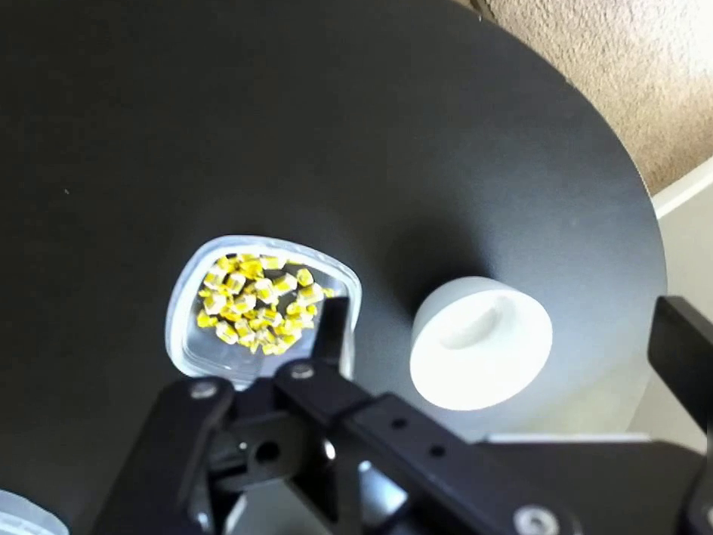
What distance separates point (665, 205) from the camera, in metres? 1.537 m
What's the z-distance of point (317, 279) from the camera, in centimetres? 58.8 cm
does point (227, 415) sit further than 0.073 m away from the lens yes
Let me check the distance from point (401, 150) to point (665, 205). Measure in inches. 51.8 in
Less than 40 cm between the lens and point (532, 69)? no
